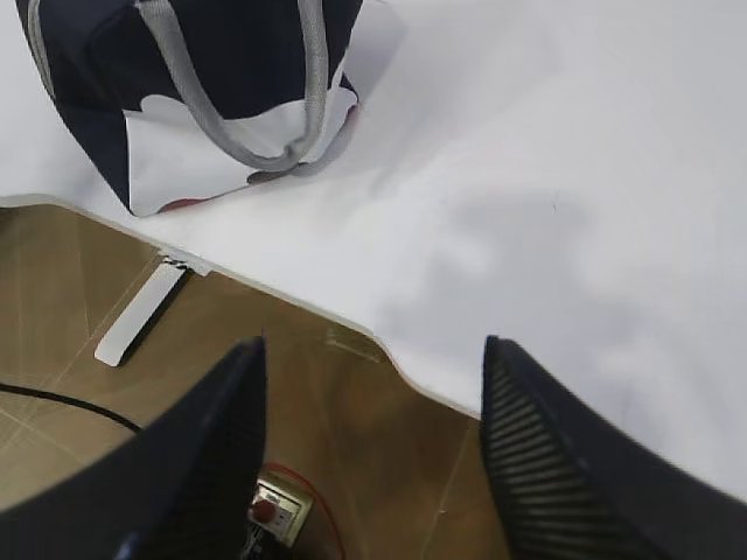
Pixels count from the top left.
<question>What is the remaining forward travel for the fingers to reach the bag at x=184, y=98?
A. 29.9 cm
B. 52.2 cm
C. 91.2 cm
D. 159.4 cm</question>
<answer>A</answer>
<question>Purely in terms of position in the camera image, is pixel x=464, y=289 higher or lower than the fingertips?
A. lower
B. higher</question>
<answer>B</answer>
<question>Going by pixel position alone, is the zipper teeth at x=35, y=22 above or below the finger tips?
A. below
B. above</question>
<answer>B</answer>
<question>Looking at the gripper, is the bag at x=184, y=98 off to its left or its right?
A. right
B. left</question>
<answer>B</answer>
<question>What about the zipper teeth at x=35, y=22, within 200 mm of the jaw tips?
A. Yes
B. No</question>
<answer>B</answer>
